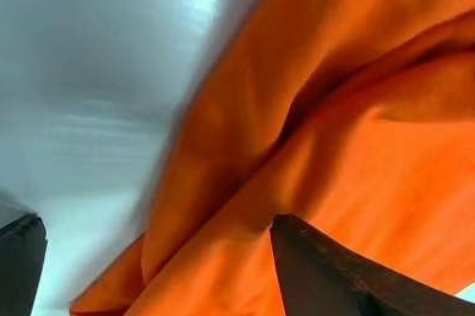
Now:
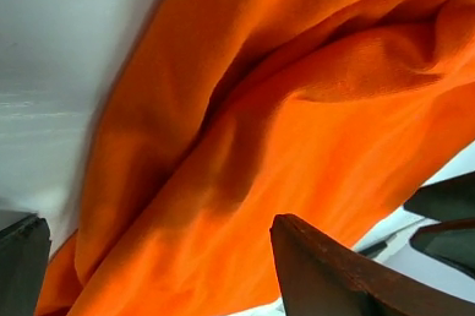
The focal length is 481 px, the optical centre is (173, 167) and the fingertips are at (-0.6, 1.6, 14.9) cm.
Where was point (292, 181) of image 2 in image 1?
[370, 214]
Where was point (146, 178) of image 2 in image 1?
[218, 186]
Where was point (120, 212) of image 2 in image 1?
[189, 217]
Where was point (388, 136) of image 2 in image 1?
out of view
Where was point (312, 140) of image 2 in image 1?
[399, 174]
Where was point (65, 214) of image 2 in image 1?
[135, 216]
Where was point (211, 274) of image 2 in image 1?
[274, 300]
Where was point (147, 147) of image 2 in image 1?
[223, 155]
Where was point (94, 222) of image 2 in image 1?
[162, 225]
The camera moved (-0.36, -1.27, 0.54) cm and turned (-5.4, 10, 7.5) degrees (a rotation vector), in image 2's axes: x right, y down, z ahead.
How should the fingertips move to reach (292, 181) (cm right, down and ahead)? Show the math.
In image 1: (370, 214)
Lens distortion: small
Corrected for the turn = (370, 214) rotated by (5.4, -10, -7.5) degrees = (279, 148)
Disparity in y = 148 - 181 = -33 px
Pixels from centre = 148 - 167 = -19 px
Depth = (focal length · move down - pixels from centre · move ahead) / disparity = (481 · (-1.27) - (-19) · 0.54) / (-33) = (-610.87 - (-10.26)) / (-33) = -600.61 / (-33) = 18.2 cm
Right of the camera = (x - centre x) · depth / focal length = (292 - 173) · 18.2 / 481 = 4.5 cm
Down from the camera = (y - centre y) · depth / focal length = (181 - 167) · 18.2 / 481 = 0.5 cm
Offset = (right, down, depth) - fingertips = (4.5, 0.5, 18.2) - (-0.6, 1.6, 14.9) = (5.1, -1.1, 3.3) cm
Between the fingers? no
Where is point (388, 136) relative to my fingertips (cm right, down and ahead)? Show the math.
In image 1: out of view, so can't triangulate
Estimated depth ≈ 20.3 cm
Right of the camera = (x - centre x) · depth / focal length = (388 - 173) · 20.3 / 481 = 9.1 cm
Down from the camera = (y - centre y) · depth / focal length = (136 - 167) · 20.3 / 481 = -1.3 cm
Offset = (right, down, depth) - fingertips = (9.1, -1.3, 20.3) - (-0.6, 1.6, 14.9) = (9.7, -2.9, 5.4) cm
Between the fingers? no
